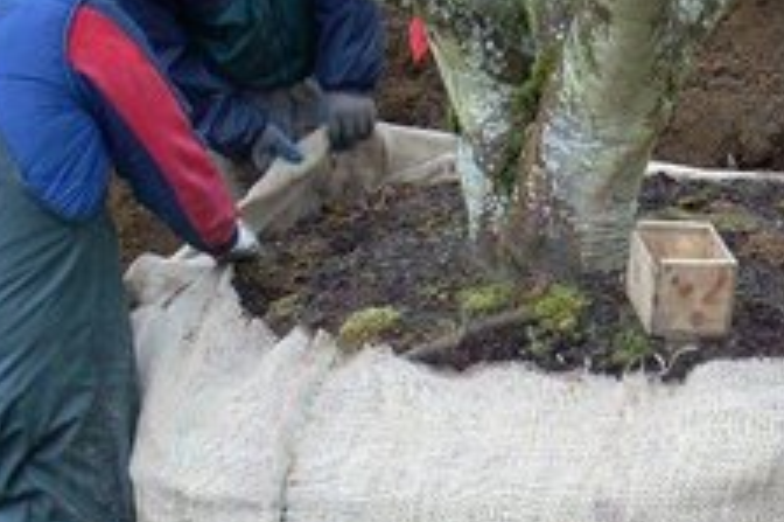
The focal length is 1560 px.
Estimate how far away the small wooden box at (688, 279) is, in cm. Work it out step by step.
Opposite edges: (681, 220), (681, 340)
Physical span ≈ 20.6 cm
Apparent span = 340 - 220 = 120 px
Depth = focal length · physical span / apparent span = 1560 · 20.6 / 120 = 267.8 cm
